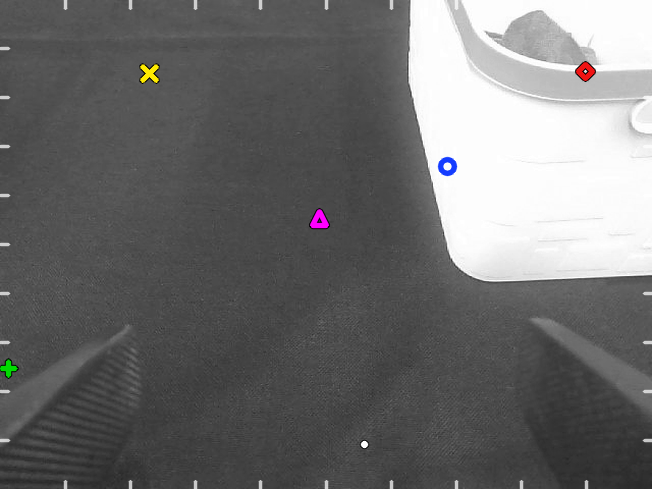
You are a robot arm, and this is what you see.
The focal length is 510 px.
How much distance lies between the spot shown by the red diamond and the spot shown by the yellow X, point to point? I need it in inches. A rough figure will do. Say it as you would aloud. Twenty inches
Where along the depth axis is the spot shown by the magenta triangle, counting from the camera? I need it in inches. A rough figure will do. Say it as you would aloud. Nineteen inches
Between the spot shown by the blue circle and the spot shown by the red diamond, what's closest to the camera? The spot shown by the red diamond
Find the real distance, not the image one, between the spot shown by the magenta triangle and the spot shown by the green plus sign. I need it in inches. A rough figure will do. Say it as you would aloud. Eleven inches
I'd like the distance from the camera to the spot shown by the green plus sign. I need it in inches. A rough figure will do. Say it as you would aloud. Fifteen inches
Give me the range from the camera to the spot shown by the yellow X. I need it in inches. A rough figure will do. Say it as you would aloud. Twenty-five inches
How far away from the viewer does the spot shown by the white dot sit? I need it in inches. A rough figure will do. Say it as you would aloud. Fourteen inches
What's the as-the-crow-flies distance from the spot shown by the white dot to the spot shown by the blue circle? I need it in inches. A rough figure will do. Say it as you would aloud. Eight inches
